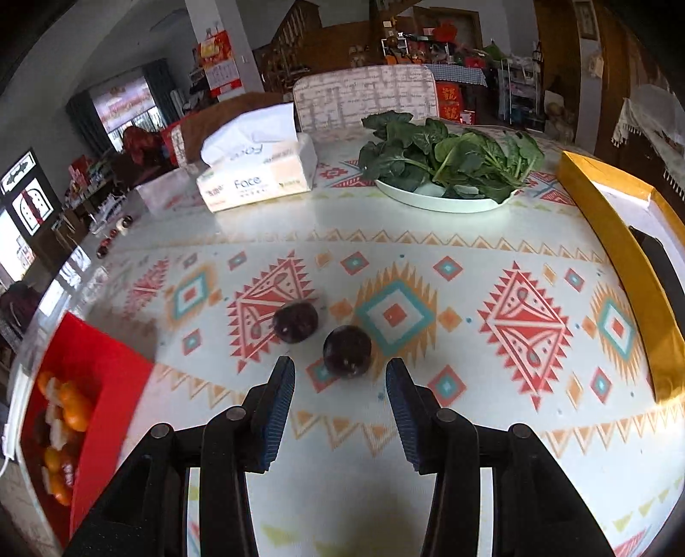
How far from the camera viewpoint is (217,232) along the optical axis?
0.921 ft

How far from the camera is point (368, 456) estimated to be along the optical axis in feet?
0.379

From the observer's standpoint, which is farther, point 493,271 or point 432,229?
point 432,229

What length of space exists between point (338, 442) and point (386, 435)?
2.5 cm

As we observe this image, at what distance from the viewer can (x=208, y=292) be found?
0.217 m

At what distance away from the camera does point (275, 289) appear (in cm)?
20.1

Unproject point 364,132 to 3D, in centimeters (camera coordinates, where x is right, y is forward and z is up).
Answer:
(4.7, 41.2, 29.7)

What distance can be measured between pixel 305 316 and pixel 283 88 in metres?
3.687

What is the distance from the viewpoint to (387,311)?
16.9 centimetres

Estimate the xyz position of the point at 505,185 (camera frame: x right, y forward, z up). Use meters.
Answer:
(0.142, 0.176, 0.093)

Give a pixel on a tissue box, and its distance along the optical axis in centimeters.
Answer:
(256,171), 26.4 centimeters

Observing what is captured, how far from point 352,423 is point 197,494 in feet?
0.360

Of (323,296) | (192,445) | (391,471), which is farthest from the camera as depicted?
(323,296)

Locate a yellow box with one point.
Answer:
(620, 239)

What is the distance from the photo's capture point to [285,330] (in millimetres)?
153

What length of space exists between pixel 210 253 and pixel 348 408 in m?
0.216

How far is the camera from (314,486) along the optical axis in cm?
10.9

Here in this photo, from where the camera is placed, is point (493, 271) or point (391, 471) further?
point (493, 271)

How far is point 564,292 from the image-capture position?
14.3 cm
